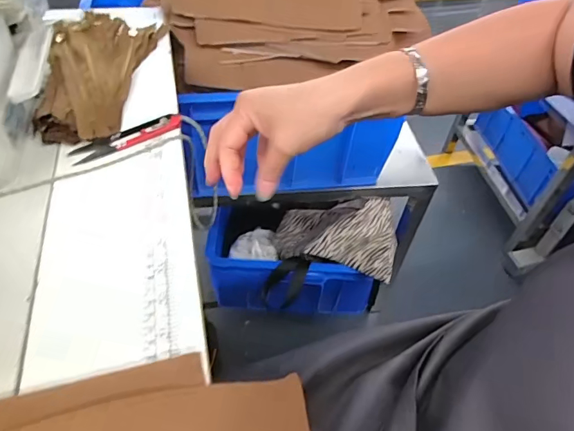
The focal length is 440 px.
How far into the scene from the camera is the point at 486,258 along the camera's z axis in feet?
4.448

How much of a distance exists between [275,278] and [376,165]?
284mm

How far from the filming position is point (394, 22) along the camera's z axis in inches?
24.70

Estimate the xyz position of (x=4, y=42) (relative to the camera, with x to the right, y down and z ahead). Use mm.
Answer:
(-251, -154, 382)

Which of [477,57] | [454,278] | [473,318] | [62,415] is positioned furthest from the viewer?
[454,278]

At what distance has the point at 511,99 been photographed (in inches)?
15.16

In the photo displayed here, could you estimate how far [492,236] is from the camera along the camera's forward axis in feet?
4.480

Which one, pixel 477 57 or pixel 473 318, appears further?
pixel 473 318

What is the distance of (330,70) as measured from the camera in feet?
2.090

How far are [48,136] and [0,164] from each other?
58 mm

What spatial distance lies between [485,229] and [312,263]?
0.783 m

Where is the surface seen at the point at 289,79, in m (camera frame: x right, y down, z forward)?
(0.005, -0.203, 0.641)

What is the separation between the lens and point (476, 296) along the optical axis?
1335 mm

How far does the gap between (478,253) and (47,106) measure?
1.273m

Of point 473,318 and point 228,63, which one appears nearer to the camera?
point 473,318

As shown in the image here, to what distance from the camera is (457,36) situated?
0.353 m

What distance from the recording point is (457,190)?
1.425 m

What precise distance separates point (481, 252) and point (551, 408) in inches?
47.62

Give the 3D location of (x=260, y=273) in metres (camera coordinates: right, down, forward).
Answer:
(-0.049, 0.107, 0.841)

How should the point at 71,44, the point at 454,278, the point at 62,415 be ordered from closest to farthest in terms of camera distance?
1. the point at 62,415
2. the point at 71,44
3. the point at 454,278

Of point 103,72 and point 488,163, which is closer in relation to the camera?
point 103,72

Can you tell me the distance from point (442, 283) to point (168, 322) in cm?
119.7

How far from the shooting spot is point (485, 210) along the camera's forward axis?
1.391 meters
